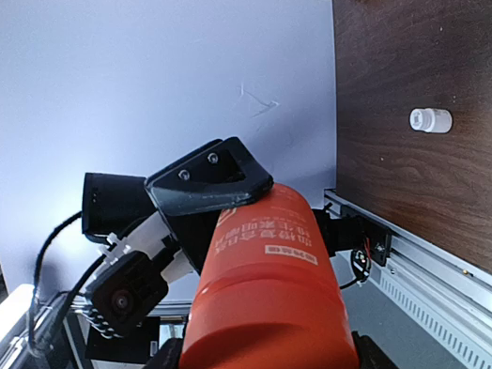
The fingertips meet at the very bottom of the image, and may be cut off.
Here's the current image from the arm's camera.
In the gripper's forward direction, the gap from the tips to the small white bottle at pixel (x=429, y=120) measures 27.9 centimetres.
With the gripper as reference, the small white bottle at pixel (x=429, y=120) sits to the right.
